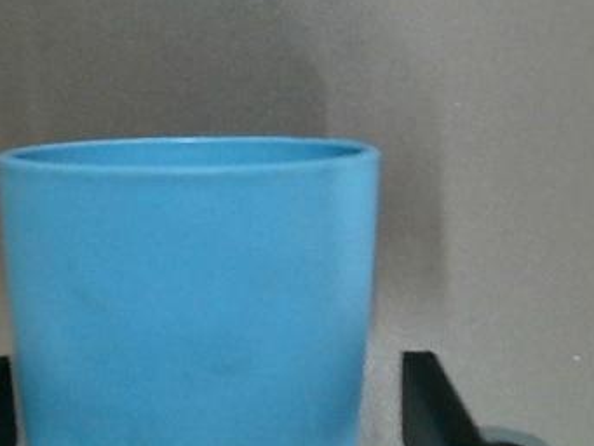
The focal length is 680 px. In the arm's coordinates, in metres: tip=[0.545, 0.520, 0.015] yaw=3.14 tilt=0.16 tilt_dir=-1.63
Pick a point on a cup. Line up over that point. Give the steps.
Cup: pixel (190, 331)
Where the gripper would land: (209, 378)
Error right in the image ~ 0.000 m
Error up in the image ~ 0.023 m
Image right, in the arm's axes = (cos(yaw), sin(yaw)) = (cos(3.14), sin(3.14)) = (-1.000, 0.002)
Image up, in the arm's axes = (-sin(yaw), cos(yaw)) = (-0.002, -1.000)
Move = error right * image right + error up * image up = 0.000 * (-1.000, 0.002) + 0.023 * (-0.002, -1.000) = (0.000, -0.023) m
Goal = tip + move = (0.545, 0.520) + (0.000, -0.023) = (0.545, 0.497) m
Length of the move = sqrt(0.000**2 + (-0.023)**2) = 0.023 m
Already lined up (within 0.02 m)? 0.023 >= 0.02, so no
